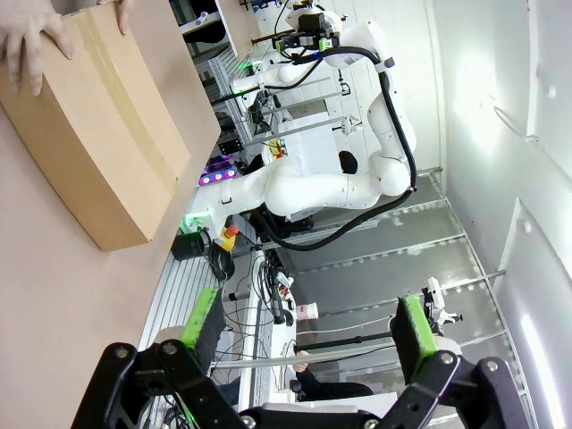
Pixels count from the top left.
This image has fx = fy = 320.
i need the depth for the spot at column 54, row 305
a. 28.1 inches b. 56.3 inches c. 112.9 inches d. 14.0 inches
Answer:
d
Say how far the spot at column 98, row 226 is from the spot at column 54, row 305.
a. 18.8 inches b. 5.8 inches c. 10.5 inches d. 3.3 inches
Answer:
b
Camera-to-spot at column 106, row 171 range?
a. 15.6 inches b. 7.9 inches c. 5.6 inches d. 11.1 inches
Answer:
a
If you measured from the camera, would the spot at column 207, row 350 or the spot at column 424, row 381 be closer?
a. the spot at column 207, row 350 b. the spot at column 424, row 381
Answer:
b
